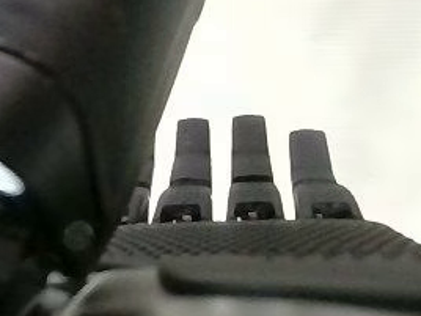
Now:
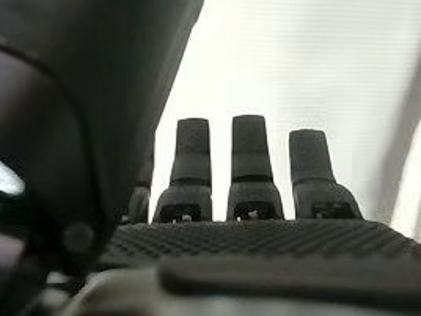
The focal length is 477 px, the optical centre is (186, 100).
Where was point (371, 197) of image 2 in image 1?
out of view
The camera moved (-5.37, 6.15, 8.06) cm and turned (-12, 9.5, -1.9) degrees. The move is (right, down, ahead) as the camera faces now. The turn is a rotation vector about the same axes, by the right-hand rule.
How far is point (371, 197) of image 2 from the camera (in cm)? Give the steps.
In image 1: out of view, so can't triangulate
Estimated depth: about 48.3 cm
